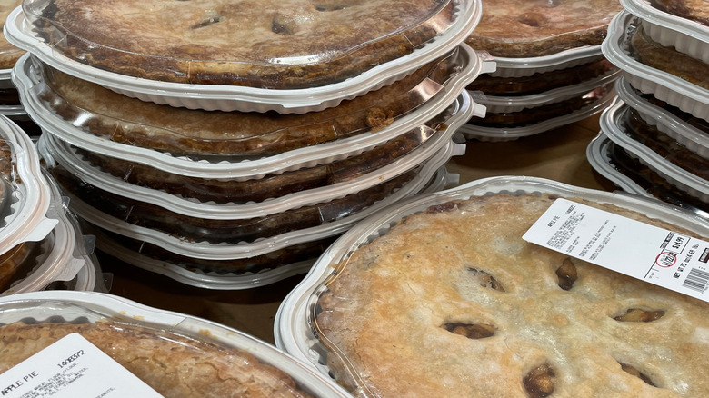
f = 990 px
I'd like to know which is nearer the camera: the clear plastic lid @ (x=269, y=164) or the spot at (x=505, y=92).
The clear plastic lid @ (x=269, y=164)
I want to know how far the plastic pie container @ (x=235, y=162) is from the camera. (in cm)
66.2 centimeters
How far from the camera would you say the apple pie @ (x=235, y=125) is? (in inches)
26.6 inches
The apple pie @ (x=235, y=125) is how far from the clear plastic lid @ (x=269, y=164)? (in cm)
3.9 centimeters
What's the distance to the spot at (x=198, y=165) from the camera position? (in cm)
65.4 centimeters
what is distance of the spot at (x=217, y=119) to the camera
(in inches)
26.8 inches
